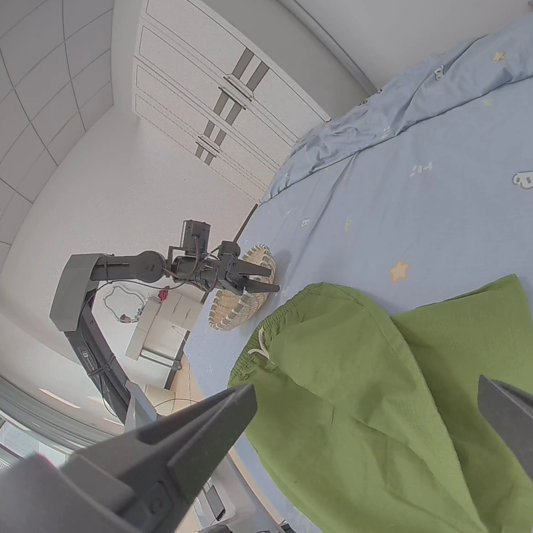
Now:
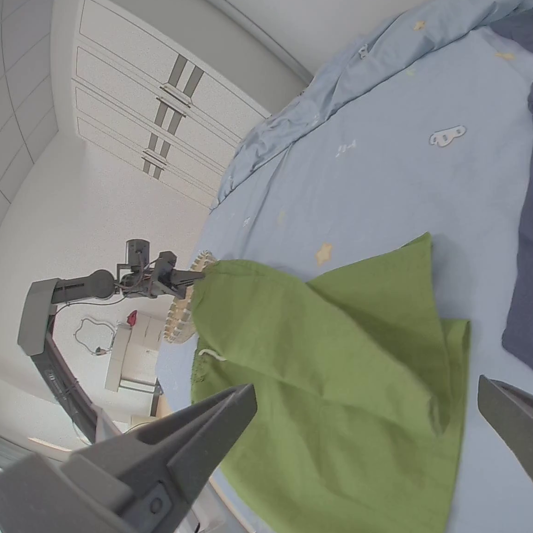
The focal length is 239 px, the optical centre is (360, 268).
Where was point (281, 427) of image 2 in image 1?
[344, 432]
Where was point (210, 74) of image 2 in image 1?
[275, 71]
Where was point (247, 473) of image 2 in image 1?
[301, 472]
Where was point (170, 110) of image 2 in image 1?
[231, 100]
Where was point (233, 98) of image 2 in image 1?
[295, 98]
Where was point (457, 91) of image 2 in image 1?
out of view
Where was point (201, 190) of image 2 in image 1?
[250, 182]
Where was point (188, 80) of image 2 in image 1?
[252, 74]
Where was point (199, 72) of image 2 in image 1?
[264, 68]
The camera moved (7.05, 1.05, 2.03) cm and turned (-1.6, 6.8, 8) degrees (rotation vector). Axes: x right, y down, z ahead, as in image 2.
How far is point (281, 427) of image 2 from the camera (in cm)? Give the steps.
In image 1: (344, 432)
Lens distortion: too large to triangulate
Estimated depth: about 24.7 cm
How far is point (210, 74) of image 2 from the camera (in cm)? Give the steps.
In image 1: (275, 71)
Lens distortion: too large to triangulate
Estimated depth: about 92.9 cm
